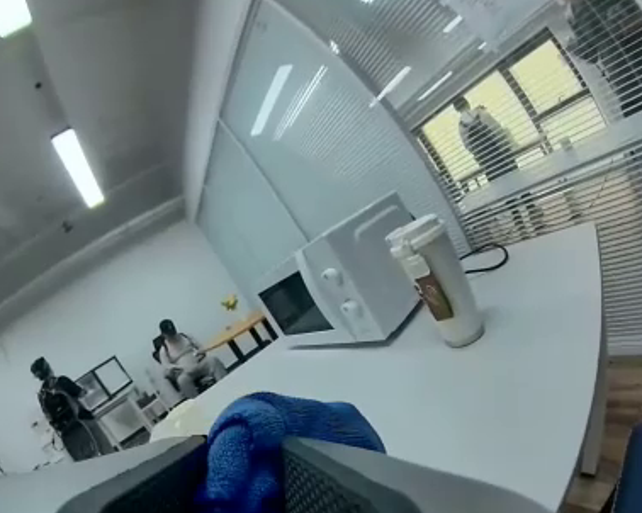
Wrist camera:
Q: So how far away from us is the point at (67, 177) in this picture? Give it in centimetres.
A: 232.3 centimetres.
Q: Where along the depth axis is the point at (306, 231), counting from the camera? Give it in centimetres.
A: Estimated at 207.7 centimetres.
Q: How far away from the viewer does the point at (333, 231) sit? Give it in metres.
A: Around 0.516 metres.
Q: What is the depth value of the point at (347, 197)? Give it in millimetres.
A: It's about 1652 millimetres away.
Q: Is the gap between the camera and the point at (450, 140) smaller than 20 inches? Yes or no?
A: No
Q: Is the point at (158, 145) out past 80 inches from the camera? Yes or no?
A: Yes
